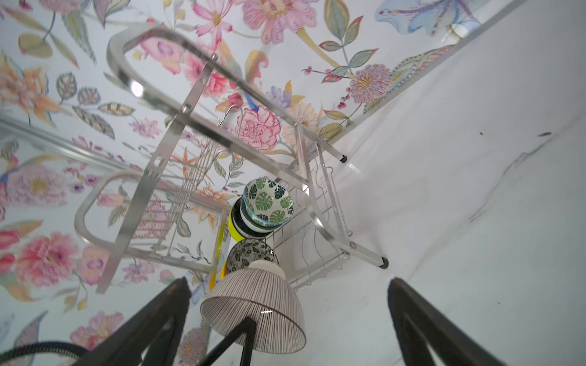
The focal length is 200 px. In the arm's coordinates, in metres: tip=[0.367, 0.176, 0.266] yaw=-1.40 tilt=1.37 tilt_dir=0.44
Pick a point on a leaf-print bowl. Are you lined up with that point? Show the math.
Leaf-print bowl: pixel (269, 203)
Where the gripper would land if it went straight down: (482, 339)
Gap right in the image ≈ -0.275 m
Gap up in the image ≈ 0.279 m
Image right, in the arm's axes = (cos(yaw), sin(yaw)) = (cos(-1.40), sin(-1.40)) = (0.170, -0.985)
Image up, in the arm's axes = (-sin(yaw), cos(yaw)) = (0.985, 0.170)
Move = gap right · image right + gap up · image up = -0.275 · (0.170, -0.985) + 0.279 · (0.985, 0.170) = (0.228, 0.318) m
New position = tip + move = (0.367, 0.176) + (0.228, 0.318) = (0.595, 0.494) m
Length of the move = √(0.228² + 0.318²) = 0.391 m
Lined up (within 0.02 m)? 0.391 ≥ 0.02, so no
